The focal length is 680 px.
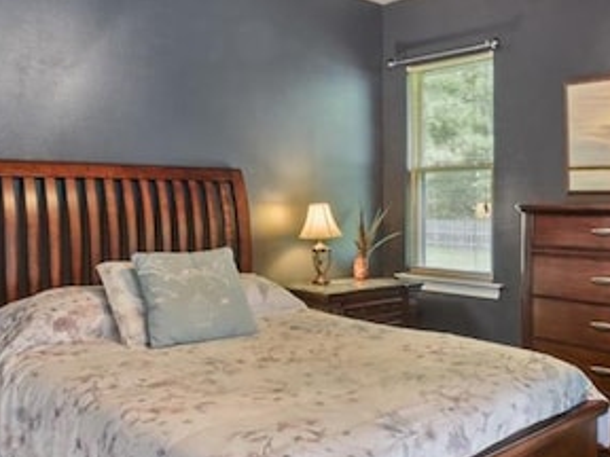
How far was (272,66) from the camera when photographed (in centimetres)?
426

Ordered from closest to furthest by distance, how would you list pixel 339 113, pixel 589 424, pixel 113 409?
pixel 113 409 → pixel 589 424 → pixel 339 113

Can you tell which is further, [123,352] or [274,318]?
[274,318]

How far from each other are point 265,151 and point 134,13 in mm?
1109

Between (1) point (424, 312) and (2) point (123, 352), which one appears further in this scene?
(1) point (424, 312)

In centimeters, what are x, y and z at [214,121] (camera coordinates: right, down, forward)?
(-52, -63, 399)

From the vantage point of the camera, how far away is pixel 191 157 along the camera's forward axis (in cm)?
390

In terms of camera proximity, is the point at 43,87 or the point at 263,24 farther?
the point at 263,24

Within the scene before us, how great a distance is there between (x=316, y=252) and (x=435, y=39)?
166 centimetres

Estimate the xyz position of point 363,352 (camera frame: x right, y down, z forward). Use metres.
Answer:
(0.22, 0.46, 2.58)

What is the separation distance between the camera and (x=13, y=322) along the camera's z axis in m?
2.75

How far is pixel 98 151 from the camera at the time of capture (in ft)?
11.6

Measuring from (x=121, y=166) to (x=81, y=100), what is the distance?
1.25ft

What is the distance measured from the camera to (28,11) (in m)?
3.28

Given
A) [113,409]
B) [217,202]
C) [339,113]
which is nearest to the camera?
[113,409]

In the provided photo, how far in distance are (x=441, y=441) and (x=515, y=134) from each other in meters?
2.69

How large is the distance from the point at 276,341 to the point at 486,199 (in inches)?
82.6

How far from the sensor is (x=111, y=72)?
11.7 feet

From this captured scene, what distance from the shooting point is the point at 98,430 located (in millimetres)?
1902

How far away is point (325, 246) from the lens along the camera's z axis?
14.3 feet

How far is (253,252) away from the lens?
4144 mm

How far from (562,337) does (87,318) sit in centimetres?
225

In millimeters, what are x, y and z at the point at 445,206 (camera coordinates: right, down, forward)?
(956, -153, 4601)
